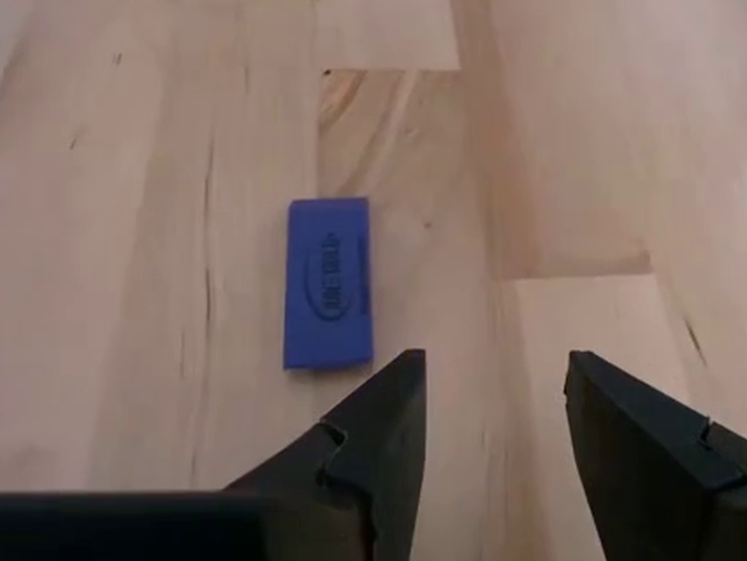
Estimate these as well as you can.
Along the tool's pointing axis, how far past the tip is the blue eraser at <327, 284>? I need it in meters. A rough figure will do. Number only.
0.03
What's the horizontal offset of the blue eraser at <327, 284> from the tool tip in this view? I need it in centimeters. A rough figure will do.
left by 4
